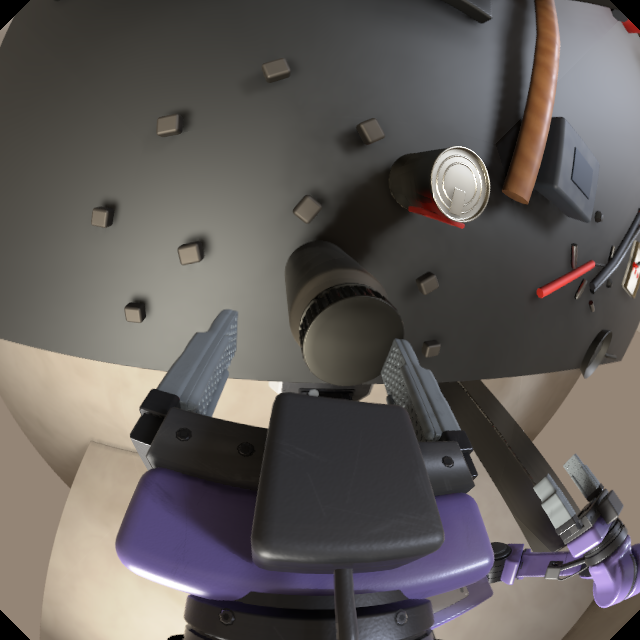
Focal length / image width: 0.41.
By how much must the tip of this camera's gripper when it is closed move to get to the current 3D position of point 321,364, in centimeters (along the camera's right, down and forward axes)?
(0.4, 1.2, -0.1)

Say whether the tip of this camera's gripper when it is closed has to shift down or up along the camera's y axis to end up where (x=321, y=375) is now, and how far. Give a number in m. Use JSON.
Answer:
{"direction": "down", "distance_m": 0.020}

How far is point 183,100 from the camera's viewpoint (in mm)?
177

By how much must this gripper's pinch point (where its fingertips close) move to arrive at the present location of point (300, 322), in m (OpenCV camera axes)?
(-0.009, -0.013, 0.009)

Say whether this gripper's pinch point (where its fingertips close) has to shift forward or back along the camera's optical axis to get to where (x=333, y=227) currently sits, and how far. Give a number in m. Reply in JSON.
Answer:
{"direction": "forward", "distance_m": 0.119}

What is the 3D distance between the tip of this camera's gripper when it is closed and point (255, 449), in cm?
9.9

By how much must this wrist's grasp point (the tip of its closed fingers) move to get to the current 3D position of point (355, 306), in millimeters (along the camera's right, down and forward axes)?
(23, -22, -15)

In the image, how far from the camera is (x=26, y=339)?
0.818 feet

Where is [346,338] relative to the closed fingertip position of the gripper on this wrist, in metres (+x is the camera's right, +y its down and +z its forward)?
(0.019, -0.004, -0.006)

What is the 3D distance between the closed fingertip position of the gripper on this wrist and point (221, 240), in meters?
0.179

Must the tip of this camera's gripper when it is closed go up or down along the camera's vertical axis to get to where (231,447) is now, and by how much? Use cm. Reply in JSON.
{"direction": "down", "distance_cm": 1.9}

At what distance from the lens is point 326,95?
0.202 metres

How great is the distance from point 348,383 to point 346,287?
6.3cm

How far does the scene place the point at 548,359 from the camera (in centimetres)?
50.0

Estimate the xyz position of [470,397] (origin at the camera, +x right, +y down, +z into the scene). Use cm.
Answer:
(51.2, 26.4, 75.6)

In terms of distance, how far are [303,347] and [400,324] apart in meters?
0.060

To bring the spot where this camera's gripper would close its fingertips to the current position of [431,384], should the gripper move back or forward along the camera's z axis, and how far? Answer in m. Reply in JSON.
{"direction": "back", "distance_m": 0.039}

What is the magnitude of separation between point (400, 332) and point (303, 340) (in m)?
0.060

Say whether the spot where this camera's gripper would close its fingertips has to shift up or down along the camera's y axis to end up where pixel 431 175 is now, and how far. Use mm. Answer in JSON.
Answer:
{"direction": "up", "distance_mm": 134}

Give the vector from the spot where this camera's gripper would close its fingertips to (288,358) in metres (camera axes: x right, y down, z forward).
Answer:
(-0.039, 0.037, 0.192)
